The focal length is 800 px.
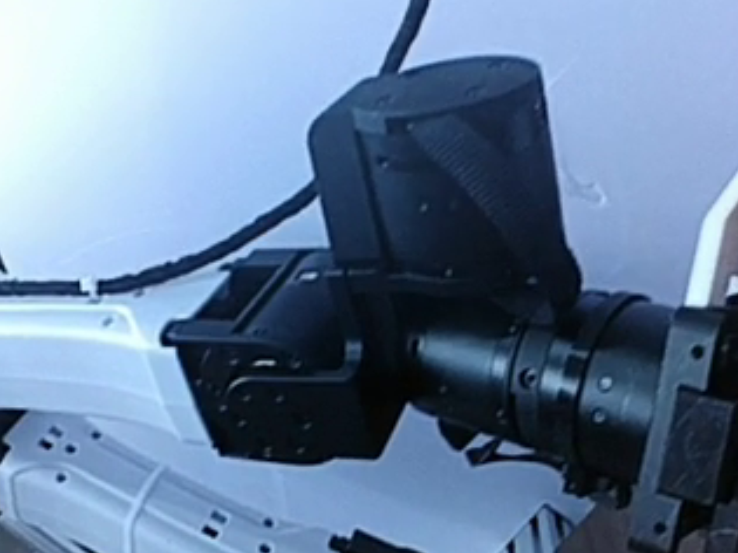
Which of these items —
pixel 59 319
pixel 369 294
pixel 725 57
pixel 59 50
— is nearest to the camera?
pixel 369 294

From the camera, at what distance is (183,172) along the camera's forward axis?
1.948 feet

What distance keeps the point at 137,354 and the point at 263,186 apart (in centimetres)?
30.7

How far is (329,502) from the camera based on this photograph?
64.4cm

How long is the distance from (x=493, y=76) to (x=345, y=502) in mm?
485

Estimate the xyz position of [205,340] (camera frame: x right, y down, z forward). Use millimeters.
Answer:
(-58, 22, 275)

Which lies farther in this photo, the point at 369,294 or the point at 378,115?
the point at 369,294

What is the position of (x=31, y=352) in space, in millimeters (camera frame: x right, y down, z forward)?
(-149, 30, 328)

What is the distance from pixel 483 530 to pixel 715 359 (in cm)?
49.4

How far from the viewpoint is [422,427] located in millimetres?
613

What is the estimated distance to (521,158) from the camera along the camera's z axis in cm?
21.9

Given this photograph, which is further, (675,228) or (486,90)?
(675,228)

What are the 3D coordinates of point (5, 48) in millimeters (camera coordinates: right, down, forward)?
(-297, -188, 587)

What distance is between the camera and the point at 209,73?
57.3 cm

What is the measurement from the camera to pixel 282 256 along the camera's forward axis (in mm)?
311

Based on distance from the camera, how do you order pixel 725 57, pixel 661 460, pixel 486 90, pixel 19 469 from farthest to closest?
pixel 725 57 > pixel 19 469 > pixel 486 90 > pixel 661 460

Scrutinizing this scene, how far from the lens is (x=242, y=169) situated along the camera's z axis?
588 mm

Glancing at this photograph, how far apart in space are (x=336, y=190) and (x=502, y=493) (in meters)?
0.439

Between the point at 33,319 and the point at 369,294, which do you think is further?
the point at 33,319

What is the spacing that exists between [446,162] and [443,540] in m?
0.494

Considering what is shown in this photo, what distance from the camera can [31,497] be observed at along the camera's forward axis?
0.393 metres

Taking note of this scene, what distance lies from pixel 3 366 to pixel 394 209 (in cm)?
21.4

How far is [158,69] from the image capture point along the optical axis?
578 millimetres
